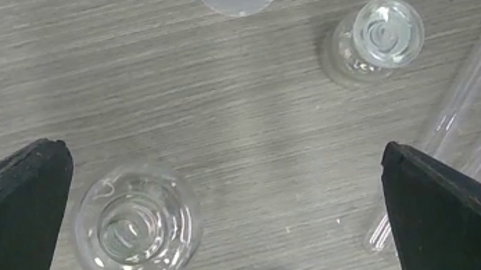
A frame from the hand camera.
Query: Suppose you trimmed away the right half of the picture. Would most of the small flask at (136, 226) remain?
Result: yes
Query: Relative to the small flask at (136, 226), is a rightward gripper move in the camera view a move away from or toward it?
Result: away from
